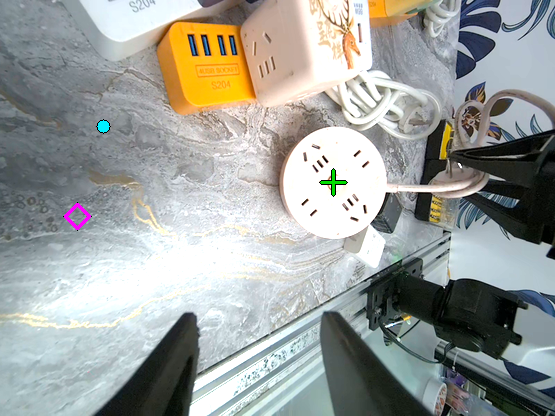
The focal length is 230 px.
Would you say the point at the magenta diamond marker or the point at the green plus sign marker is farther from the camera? point at the green plus sign marker
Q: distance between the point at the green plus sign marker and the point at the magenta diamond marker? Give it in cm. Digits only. 20.9
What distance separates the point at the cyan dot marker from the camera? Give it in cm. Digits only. 14.2
